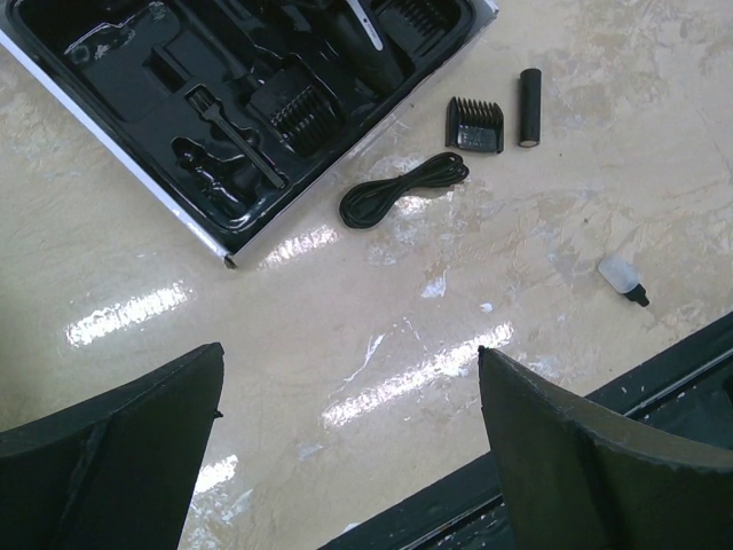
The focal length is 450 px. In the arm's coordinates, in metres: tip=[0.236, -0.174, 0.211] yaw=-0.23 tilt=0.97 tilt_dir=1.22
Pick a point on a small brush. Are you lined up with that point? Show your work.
Small brush: pixel (202, 100)
Where the gripper would land, going straight down: (313, 339)
Offset right in the image: about -0.079 m
Offset up in the image: about 0.155 m
Image right, in the arm's axes = (cos(yaw), sin(yaw)) = (cos(-0.23), sin(-0.23)) = (0.974, -0.228)
Image up, in the arm's axes = (-sin(yaw), cos(yaw)) = (0.228, 0.974)
Move = offset right * image right + offset up * image up = -0.079 * (0.974, -0.228) + 0.155 * (0.228, 0.974) = (-0.042, 0.169) m
Goal = tip + move = (0.236, -0.174) + (-0.042, 0.169) = (0.194, -0.005) m
Length of the move = sqrt((-0.042)^2 + 0.169^2) = 0.174 m
Lined up (within 0.02 m)? 0.174 >= 0.02, so no
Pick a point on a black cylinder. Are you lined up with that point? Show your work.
Black cylinder: pixel (530, 79)
Where the gripper would land, going straight down: (313, 339)
Offset right in the image: about 0.181 m
Offset up in the image: about 0.225 m
Image right, in the arm's axes = (cos(yaw), sin(yaw)) = (cos(-0.23), sin(-0.23)) = (0.974, -0.228)
Image up, in the arm's axes = (-sin(yaw), cos(yaw)) = (0.228, 0.974)
Move = offset right * image right + offset up * image up = 0.181 * (0.974, -0.228) + 0.225 * (0.228, 0.974) = (0.228, 0.178) m
Goal = tip + move = (0.236, -0.174) + (0.228, 0.178) = (0.464, 0.004) m
Length of the move = sqrt(0.228^2 + 0.178^2) = 0.289 m
Lined up (within 0.02 m)? 0.289 >= 0.02, so no
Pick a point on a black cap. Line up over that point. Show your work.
Black cap: pixel (637, 295)
Where the gripper would land, going straight down: (313, 339)
Offset right in the image: about 0.281 m
Offset up in the image: about 0.039 m
Image right, in the arm's axes = (cos(yaw), sin(yaw)) = (cos(-0.23), sin(-0.23)) = (0.974, -0.228)
Image up, in the arm's axes = (-sin(yaw), cos(yaw)) = (0.228, 0.974)
Move = offset right * image right + offset up * image up = 0.281 * (0.974, -0.228) + 0.039 * (0.228, 0.974) = (0.283, -0.026) m
Goal = tip + move = (0.236, -0.174) + (0.283, -0.026) = (0.519, -0.200) m
Length of the move = sqrt(0.283^2 + (-0.026)^2) = 0.284 m
Lined up already (within 0.02 m)? 0.284 >= 0.02, so no
